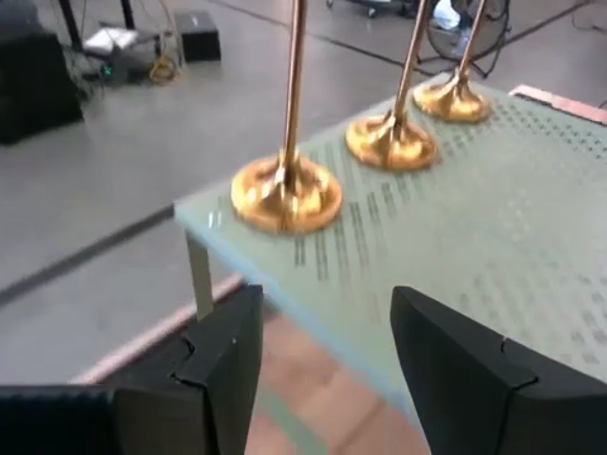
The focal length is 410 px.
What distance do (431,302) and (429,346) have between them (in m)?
0.013

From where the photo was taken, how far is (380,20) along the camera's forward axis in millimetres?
3851

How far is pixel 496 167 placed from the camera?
0.972 feet

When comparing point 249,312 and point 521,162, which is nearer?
point 249,312

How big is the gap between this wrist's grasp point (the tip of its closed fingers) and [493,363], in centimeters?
5.0

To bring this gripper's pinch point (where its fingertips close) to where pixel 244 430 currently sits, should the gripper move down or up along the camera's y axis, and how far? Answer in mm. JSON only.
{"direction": "down", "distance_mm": 23}

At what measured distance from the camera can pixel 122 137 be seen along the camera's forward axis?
218.7 centimetres

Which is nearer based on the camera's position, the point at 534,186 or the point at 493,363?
the point at 493,363

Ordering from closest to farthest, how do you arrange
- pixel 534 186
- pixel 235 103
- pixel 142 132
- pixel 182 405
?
pixel 182 405 < pixel 534 186 < pixel 142 132 < pixel 235 103

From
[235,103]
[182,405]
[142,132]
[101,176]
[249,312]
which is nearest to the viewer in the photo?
[182,405]

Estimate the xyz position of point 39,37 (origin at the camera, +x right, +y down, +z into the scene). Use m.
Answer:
(-1.284, -0.926, 1.943)

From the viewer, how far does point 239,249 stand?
21.9 cm

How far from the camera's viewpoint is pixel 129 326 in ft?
4.354

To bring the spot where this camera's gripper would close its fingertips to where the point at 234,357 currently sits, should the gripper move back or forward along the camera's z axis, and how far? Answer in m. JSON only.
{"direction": "back", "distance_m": 0.036}

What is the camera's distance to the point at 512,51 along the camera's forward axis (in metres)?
3.326

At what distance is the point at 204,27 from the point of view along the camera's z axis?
299.1cm

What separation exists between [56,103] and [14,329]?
1.366m

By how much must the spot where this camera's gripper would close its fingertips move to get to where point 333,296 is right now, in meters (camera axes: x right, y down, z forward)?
(0.007, 0.013, 0.088)

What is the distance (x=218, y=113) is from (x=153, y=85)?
596 mm

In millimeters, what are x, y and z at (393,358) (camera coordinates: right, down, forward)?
(38, 56, 175)

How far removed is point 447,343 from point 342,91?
2832 mm

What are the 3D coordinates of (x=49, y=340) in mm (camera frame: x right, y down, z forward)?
(-809, 361, 1269)

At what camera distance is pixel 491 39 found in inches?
123.60

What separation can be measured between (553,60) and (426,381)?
153.59 inches

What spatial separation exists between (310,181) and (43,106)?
7.830 feet

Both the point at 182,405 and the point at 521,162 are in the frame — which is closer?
the point at 182,405

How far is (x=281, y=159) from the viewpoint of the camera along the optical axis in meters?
0.251
